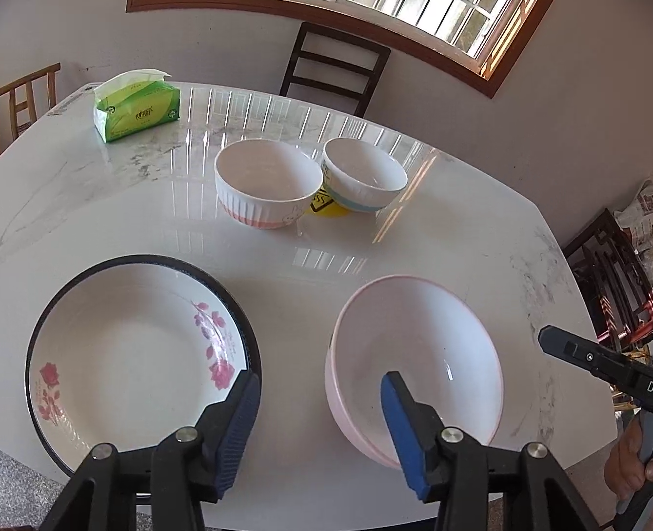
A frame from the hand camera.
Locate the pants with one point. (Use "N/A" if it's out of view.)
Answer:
N/A
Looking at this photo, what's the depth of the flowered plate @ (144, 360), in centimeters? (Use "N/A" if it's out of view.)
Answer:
Around 19.7 cm
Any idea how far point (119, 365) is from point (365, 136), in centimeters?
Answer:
Around 56.0 cm
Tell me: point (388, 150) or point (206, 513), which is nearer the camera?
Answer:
Point (206, 513)
